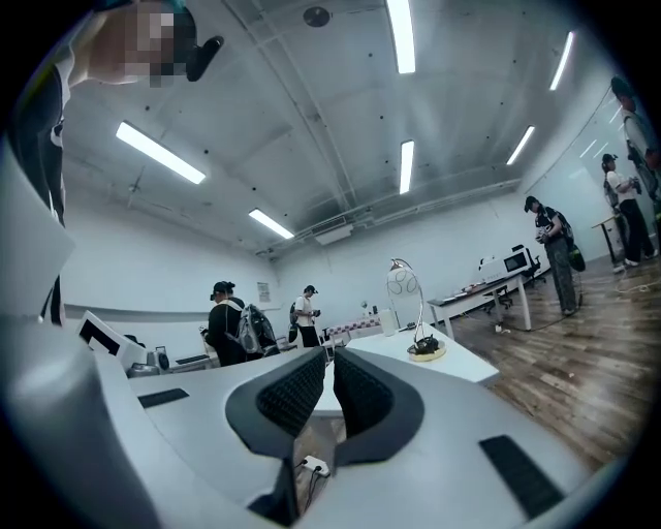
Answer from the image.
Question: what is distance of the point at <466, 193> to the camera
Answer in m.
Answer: 2.94 metres

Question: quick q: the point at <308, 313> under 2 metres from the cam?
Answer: no

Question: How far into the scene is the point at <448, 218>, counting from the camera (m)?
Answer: 3.48 metres

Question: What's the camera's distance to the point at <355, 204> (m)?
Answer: 3.80 metres

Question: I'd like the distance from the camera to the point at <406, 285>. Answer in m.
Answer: 0.49 metres

